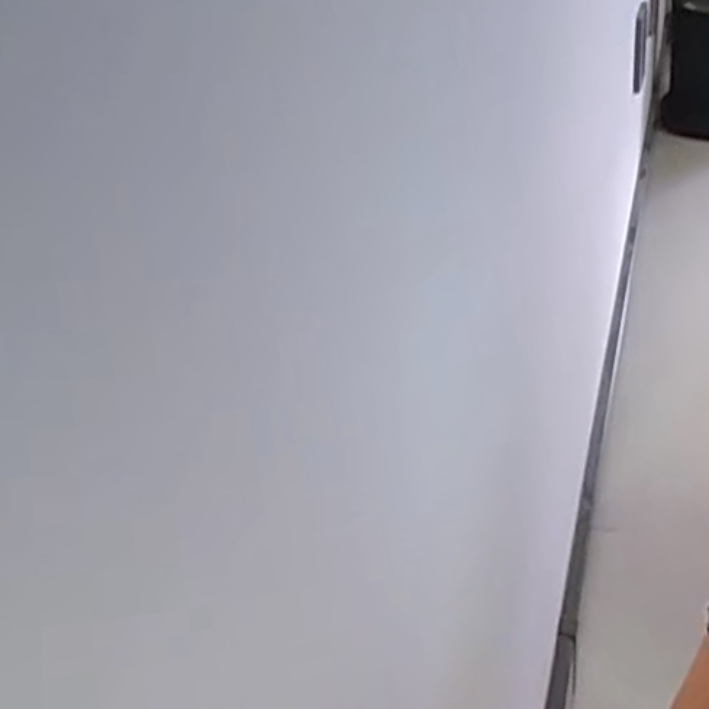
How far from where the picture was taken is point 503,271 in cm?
127.8

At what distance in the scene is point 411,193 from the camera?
1037 millimetres

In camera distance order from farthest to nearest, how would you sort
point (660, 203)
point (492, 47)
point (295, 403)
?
point (660, 203) > point (295, 403) > point (492, 47)

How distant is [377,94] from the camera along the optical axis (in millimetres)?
836

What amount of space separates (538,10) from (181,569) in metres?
0.89

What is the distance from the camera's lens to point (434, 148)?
3.301ft

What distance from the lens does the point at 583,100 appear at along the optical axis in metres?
1.14

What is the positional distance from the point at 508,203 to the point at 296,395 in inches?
16.26

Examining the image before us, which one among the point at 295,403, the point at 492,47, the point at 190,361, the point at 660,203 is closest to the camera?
the point at 492,47

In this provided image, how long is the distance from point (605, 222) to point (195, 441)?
0.73 metres

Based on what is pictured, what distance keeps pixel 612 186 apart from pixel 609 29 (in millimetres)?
259

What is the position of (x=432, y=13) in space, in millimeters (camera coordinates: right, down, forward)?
(75, -326, 789)

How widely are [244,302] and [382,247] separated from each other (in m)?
0.20

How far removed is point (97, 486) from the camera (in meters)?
1.23

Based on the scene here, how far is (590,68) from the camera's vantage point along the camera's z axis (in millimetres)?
1134

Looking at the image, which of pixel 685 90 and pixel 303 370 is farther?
pixel 685 90

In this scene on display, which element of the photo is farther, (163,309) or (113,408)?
(113,408)

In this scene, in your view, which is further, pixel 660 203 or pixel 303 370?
pixel 660 203

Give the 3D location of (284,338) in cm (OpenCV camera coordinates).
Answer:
(-9.2, -2.1, 112.0)

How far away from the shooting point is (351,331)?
1183 mm

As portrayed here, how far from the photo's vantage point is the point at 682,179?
1422 millimetres

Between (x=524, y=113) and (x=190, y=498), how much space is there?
0.70 m

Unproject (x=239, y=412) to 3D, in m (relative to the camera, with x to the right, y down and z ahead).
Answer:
(-0.158, 0.081, 1.162)
